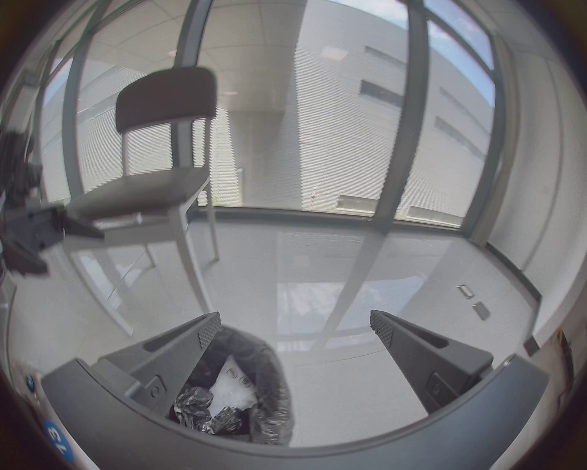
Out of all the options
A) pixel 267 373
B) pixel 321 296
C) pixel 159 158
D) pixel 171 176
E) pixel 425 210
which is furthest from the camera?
pixel 425 210

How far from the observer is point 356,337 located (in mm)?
472

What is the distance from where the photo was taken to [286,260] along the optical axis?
78.6cm

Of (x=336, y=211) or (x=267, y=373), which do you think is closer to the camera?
(x=267, y=373)

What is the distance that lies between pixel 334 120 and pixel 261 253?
0.95 meters

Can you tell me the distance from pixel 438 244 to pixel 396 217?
0.51 m

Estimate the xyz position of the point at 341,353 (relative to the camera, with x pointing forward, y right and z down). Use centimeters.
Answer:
(42.1, 15.4, 38.0)

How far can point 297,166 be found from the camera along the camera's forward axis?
3.305 ft

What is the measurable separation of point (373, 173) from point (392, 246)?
0.56 m

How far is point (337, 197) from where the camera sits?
1142 millimetres

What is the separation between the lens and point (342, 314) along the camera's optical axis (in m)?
0.55

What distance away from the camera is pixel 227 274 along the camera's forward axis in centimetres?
65.8

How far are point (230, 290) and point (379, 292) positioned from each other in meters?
0.66

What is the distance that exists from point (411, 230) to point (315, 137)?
115.8 cm

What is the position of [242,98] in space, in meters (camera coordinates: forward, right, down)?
(0.756, -0.314, -0.836)

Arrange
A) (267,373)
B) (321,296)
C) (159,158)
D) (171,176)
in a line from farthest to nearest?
(159,158), (321,296), (171,176), (267,373)

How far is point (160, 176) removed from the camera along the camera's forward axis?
31.7 cm

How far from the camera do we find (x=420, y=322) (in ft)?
1.66

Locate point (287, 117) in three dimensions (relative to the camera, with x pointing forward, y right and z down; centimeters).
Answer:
(84.7, -4.1, -73.4)

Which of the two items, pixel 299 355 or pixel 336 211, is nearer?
pixel 299 355

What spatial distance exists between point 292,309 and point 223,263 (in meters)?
0.39

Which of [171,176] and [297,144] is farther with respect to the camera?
[297,144]

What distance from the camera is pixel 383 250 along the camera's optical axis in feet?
3.16
